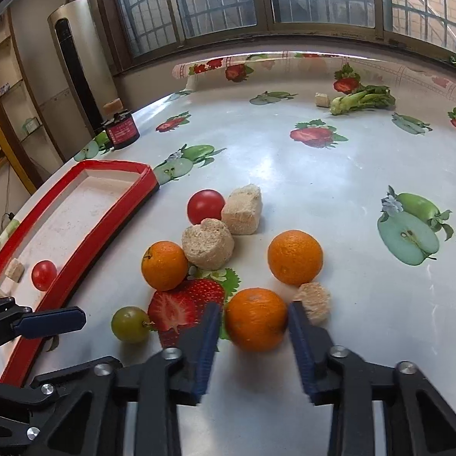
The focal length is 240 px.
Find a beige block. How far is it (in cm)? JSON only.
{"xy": [241, 213], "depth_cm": 16.7}
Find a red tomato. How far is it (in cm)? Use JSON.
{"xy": [207, 204], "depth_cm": 18.0}
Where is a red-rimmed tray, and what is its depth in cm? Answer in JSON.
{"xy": [145, 184], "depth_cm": 22.3}
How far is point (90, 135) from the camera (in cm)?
161.6
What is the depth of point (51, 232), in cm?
23.9
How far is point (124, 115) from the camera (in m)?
0.331
